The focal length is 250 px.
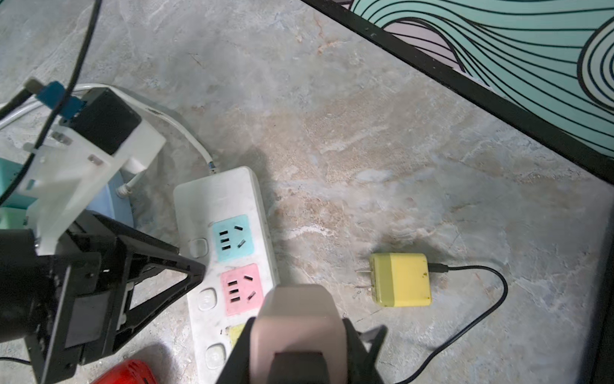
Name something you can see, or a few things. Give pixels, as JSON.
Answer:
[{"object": "beige charger plug", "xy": [295, 306]}]

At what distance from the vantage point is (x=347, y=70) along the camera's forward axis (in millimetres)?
301

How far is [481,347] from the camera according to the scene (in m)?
0.24

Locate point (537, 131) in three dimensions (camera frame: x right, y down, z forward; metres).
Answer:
(0.248, -0.061, 0.288)

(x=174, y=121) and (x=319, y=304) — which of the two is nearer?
(x=319, y=304)

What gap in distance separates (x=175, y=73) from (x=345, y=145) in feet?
0.73

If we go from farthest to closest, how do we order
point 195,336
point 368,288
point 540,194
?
point 540,194, point 368,288, point 195,336

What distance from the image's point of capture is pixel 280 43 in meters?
0.31

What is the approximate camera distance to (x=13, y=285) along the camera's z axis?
11.8 centimetres

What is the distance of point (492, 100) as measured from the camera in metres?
0.30

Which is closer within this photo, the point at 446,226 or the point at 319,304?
the point at 319,304

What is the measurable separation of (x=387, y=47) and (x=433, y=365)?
31.9 centimetres

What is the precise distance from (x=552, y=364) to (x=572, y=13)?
28.3 centimetres

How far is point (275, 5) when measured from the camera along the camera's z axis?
0.32 m

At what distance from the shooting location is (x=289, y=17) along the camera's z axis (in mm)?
318

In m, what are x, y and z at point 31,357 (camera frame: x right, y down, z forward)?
(-0.145, 0.081, 0.126)

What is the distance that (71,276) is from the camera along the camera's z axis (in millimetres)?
121

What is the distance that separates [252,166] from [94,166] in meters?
0.15
